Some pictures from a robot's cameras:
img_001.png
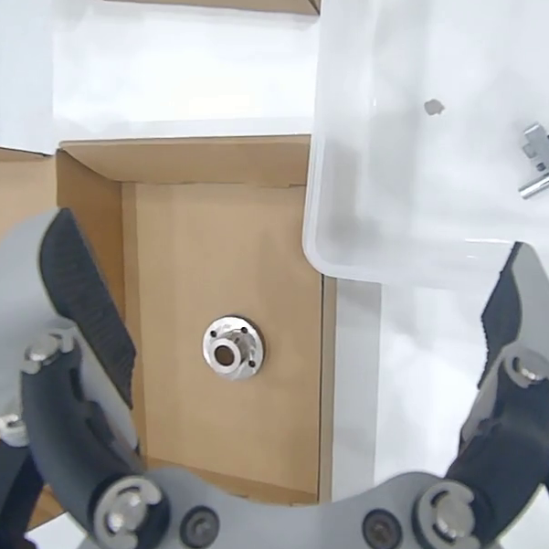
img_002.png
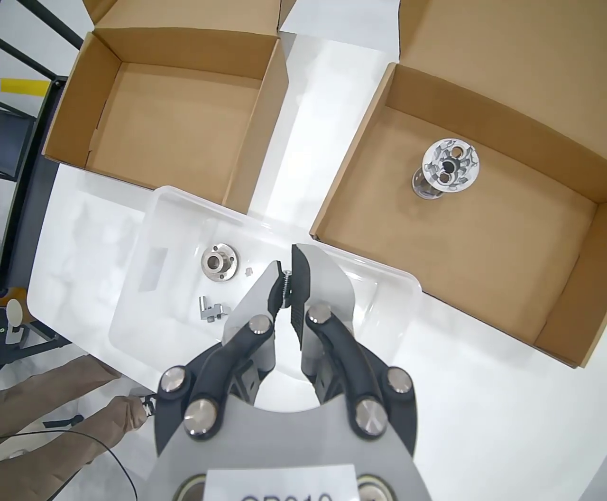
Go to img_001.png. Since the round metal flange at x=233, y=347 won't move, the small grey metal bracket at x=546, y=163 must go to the left in the image to meet it.
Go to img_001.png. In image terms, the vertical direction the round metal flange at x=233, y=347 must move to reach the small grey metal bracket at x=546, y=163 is up.
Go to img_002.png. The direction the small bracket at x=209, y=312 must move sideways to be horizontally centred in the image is right.
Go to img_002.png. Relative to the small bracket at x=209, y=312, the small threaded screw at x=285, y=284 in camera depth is closer.
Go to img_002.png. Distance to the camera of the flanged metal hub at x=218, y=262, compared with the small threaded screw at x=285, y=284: farther.
